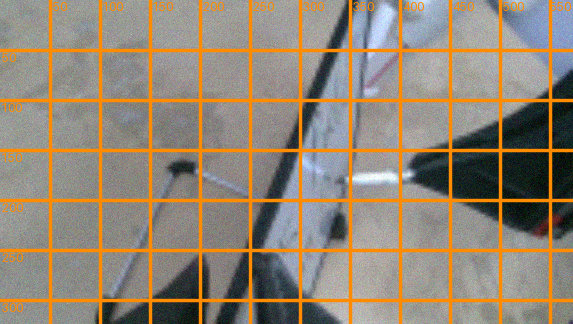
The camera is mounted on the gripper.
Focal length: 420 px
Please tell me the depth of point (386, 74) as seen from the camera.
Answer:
The depth is 40.3 centimeters.
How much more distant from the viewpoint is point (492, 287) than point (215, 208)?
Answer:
It's 8.1 centimeters farther away.
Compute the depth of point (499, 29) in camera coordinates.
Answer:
Somewhere near 65.5 centimeters.
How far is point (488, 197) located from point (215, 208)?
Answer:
I'd say 21.5 centimeters.
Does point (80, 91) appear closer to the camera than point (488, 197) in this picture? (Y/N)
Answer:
N
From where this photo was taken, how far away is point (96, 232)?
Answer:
Roughly 31.7 centimeters.
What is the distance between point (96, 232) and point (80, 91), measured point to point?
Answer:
It comes to 13.2 centimeters.
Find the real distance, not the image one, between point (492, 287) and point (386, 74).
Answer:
Around 25.4 centimeters, point to point.
